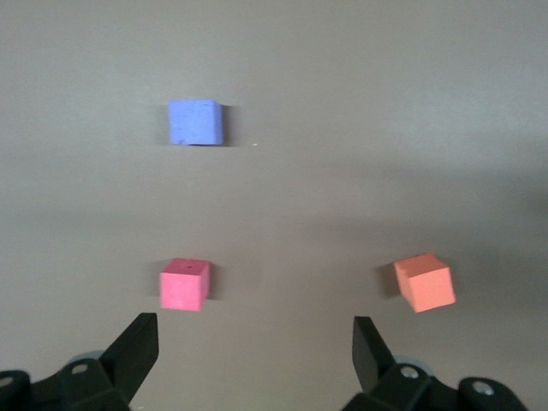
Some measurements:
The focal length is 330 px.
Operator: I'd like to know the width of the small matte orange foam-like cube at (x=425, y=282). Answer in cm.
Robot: 7.5
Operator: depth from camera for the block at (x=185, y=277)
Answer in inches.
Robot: 19.6
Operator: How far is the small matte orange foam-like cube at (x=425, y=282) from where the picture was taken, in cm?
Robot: 48.5
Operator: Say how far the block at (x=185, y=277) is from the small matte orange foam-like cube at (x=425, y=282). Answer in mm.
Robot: 355
